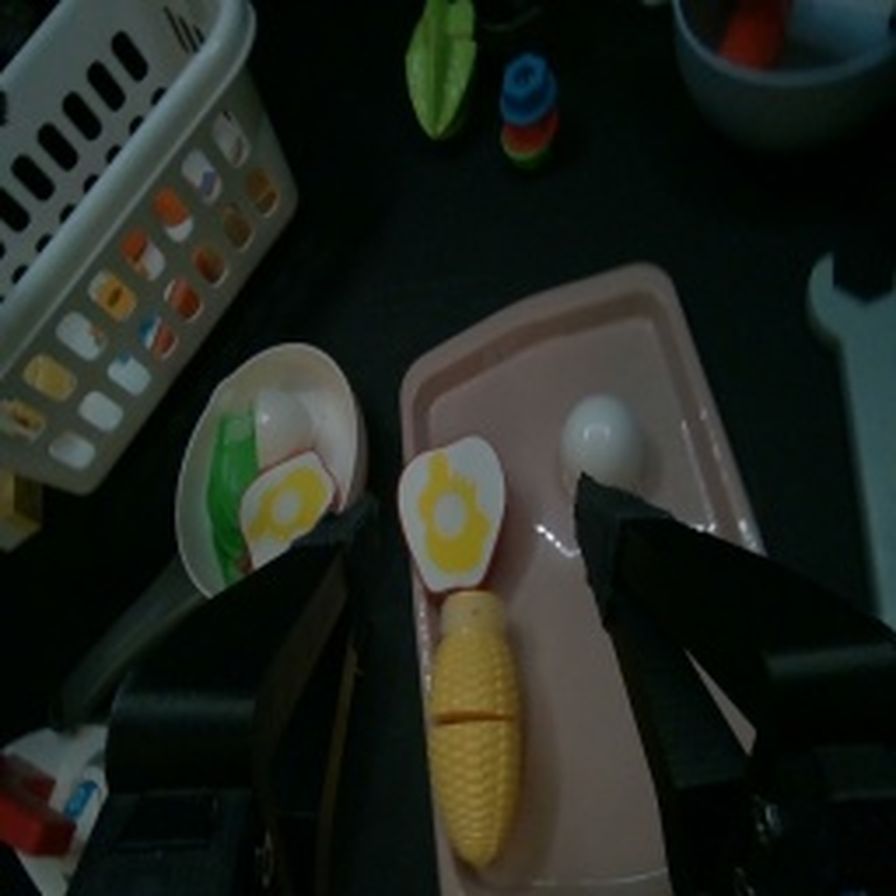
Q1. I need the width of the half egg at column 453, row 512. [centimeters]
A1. 4.9 centimeters.

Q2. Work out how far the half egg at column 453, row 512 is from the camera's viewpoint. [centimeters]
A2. 26.3 centimeters.

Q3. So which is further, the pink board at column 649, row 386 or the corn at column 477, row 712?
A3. The pink board.

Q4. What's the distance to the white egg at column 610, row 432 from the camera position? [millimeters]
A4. 242 millimeters.

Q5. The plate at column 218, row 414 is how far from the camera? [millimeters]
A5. 333 millimeters.

